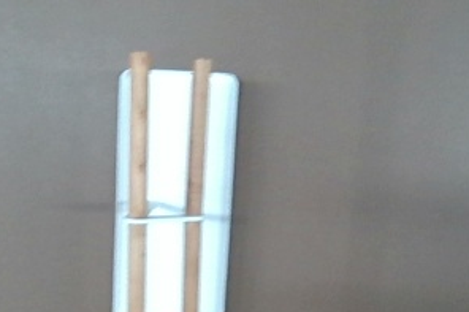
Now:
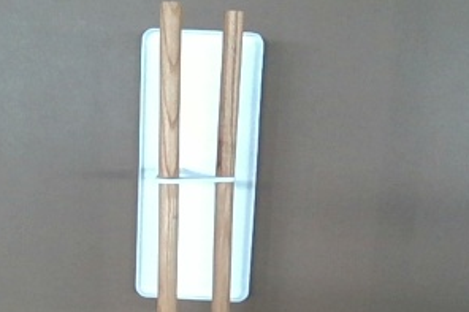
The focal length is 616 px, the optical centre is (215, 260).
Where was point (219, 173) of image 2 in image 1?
[188, 212]
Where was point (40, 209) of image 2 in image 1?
[22, 239]
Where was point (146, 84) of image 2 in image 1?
[124, 121]
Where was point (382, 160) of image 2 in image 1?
[352, 196]
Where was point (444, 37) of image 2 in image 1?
[412, 78]
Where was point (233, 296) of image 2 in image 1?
out of view
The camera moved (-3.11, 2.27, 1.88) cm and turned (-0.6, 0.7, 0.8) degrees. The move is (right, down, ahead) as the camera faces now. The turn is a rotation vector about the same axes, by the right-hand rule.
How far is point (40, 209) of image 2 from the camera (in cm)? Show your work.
In image 1: (22, 239)
Lens distortion: small
Corrected for the turn = (22, 239) rotated by (0.6, -0.7, -0.8) degrees = (13, 235)
Parallax in x = 13 - 40 = -27 px
Pixels from centre = 13 - 215 = -202 px
Depth = (focal length * move right - pixels from centre * move ahead) / parallax = (616 * (-3.11) - (-202) * 1.88) / (-27) = (-1915.76 - (-379.76)) / (-27) = -1536 / (-27) = 56.9 cm
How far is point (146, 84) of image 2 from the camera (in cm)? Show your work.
In image 1: (124, 121)
Lens distortion: small
Corrected for the turn = (124, 121) rotated by (0.6, -0.7, -0.8) degrees = (114, 115)
Parallax in x = 114 - 146 = -32 px
Pixels from centre = 114 - 215 = -101 px
Depth = (focal length * move right - pixels from centre * move ahead) / parallax = (616 * (-3.11) - (-101) * 1.88) / (-32) = (-1915.76 - (-189.88)) / (-32) = -1725.88 / (-32) = 53.9 cm
